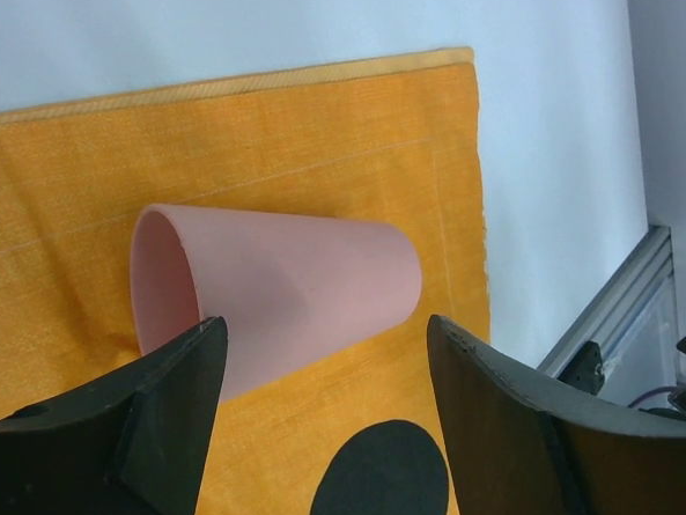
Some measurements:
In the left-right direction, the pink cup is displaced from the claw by 13 mm to the left.
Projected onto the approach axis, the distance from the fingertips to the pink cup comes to 30 mm.
